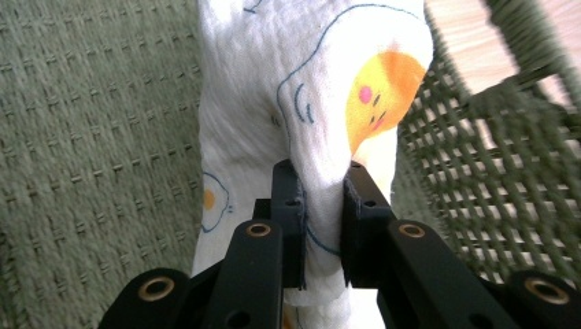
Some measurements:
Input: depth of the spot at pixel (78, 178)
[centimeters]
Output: 17
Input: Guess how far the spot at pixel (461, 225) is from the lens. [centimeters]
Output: 21
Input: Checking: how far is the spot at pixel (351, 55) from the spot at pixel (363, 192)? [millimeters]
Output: 41
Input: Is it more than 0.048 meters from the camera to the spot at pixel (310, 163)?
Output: Yes.
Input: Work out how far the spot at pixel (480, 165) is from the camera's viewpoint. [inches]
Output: 7
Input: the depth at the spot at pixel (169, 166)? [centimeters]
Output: 18
